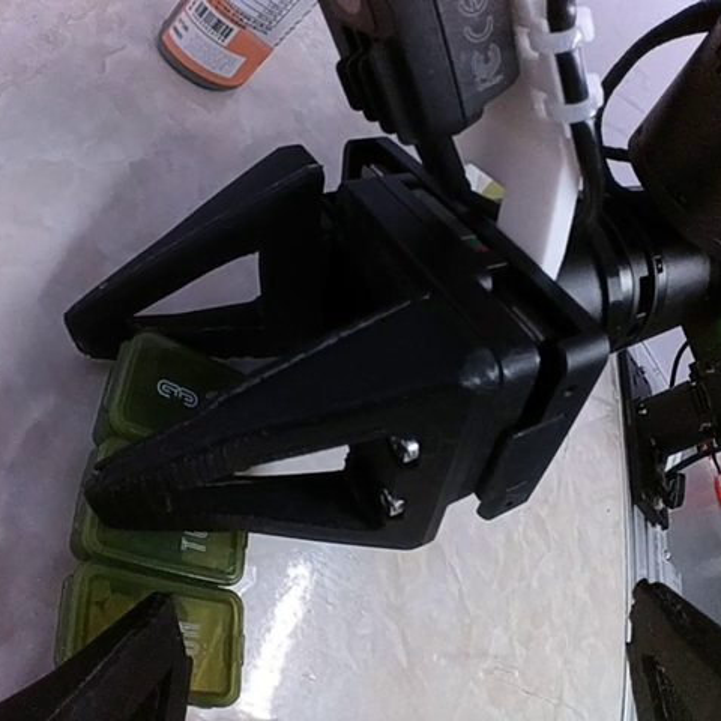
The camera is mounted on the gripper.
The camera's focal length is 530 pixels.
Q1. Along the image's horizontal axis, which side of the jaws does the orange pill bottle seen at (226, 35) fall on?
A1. Left.

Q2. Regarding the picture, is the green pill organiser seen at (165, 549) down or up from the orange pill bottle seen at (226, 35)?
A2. Down.

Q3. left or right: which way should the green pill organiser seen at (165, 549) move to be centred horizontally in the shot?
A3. Right.

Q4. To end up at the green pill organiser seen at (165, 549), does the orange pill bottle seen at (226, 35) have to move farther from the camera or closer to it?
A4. Closer.

